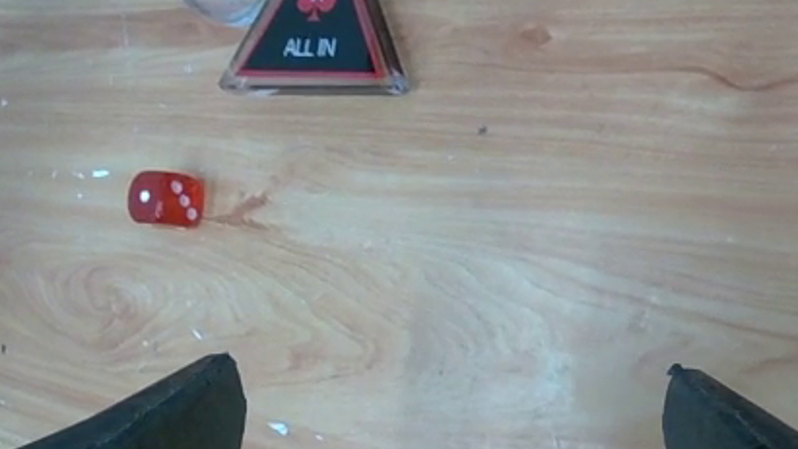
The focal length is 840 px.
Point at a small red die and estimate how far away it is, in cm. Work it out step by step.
Location: (167, 193)
Opposite edges: (129, 199), (202, 199)
Apparent span = 202 - 129 = 73 px
Actual span ≈ 2.3 cm
Distance = focal length · actual span / apparent span = 840 · 2.3 / 73 = 26.5 cm
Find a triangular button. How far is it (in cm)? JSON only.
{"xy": [317, 49], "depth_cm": 25.6}
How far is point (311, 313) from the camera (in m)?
0.257
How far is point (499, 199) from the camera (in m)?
0.231
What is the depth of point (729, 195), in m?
0.202
